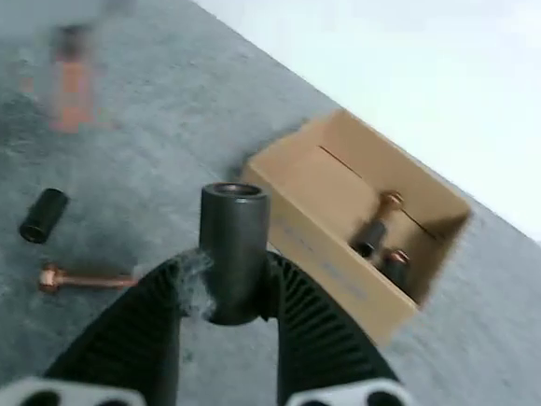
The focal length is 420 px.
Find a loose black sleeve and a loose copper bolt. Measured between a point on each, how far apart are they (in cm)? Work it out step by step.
Loose black sleeve: at (43, 215), depth ≈ 27.1 cm
Loose copper bolt: at (85, 281), depth ≈ 25.6 cm
Gap in the image plane ≈ 5.1 cm
Depth gap = 27.1 − 25.6 = 1.5 cm
Distance = √(gap in the image plane² + depth gap²) = √(5.1² + 1.5²) = 5.3 cm
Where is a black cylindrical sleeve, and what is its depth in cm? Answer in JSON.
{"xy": [235, 248], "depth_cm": 10.4}
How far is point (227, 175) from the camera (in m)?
0.367
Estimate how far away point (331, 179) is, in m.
0.422
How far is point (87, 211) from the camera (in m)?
0.292
